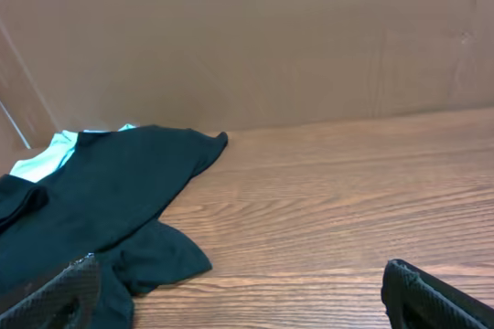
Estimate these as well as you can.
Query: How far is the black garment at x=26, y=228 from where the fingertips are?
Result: I estimate 33.3 centimeters.
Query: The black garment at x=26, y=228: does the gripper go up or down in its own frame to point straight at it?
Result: Shift down.
